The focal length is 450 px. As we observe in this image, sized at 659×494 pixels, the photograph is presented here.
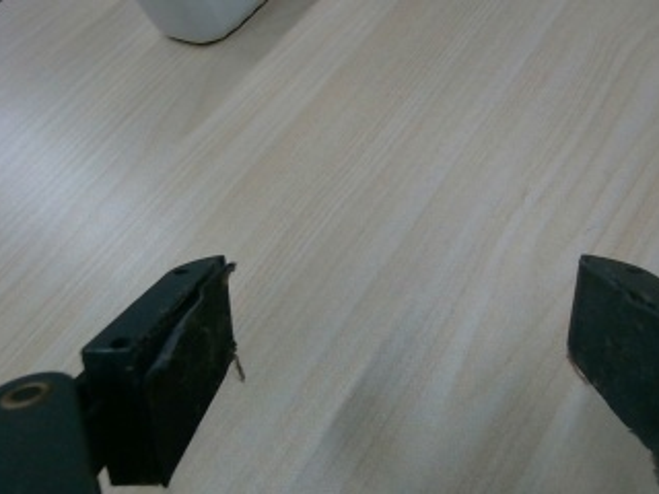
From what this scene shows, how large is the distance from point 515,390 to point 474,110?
0.108 metres

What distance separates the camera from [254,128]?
211mm

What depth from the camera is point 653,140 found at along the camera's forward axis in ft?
0.453

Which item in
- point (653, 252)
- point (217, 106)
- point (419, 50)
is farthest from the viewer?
point (217, 106)

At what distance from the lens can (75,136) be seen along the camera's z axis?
26.3cm

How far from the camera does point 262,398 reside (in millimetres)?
139

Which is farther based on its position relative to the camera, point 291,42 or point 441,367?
point 291,42

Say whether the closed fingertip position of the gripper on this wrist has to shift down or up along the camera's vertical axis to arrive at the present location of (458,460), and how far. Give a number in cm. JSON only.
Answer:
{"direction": "down", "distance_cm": 4.8}

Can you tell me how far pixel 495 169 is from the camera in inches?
6.04

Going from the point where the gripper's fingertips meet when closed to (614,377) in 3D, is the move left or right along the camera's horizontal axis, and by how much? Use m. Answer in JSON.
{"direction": "right", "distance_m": 0.033}

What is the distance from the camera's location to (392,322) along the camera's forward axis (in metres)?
0.138

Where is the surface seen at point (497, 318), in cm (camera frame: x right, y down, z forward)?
(4.9, 2.1, 12.7)

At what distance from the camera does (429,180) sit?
0.161 metres

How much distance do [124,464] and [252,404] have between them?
0.071m

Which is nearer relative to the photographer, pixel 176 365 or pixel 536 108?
pixel 176 365

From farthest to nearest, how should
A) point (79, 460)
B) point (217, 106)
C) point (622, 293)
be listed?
point (217, 106), point (622, 293), point (79, 460)

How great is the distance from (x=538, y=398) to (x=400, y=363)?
38mm

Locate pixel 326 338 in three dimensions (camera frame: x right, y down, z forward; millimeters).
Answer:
(-1, 29, 142)

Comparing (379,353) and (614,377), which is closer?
(614,377)

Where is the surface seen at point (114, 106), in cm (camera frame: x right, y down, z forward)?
(-12.4, -8.1, 26.6)

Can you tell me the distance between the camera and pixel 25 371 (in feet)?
0.588

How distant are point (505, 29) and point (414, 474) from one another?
181 millimetres

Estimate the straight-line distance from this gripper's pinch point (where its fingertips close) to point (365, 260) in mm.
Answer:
42

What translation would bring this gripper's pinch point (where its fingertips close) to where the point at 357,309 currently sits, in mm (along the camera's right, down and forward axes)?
(-10, 14, 33)

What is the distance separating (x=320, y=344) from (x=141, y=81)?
0.212 m

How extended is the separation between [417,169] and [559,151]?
50mm

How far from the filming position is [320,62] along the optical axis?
0.221 metres
